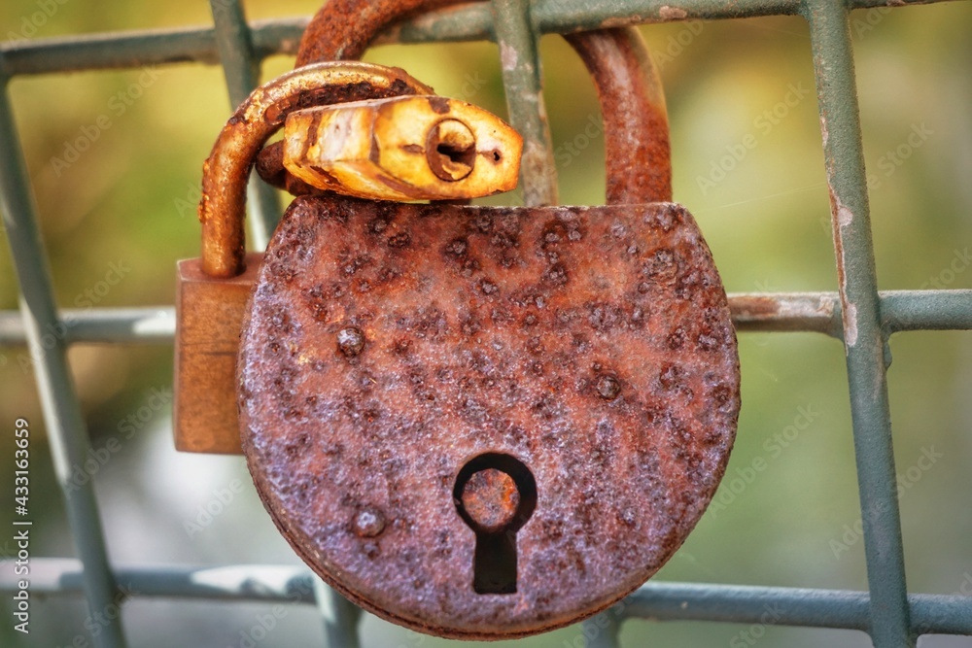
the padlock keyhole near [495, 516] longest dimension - 0.017m
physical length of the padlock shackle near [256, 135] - 0.032m
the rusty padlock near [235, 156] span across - 0.031m
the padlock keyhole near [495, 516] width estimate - 0.009m
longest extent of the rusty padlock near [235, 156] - 0.052m
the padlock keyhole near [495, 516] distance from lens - 0.157m
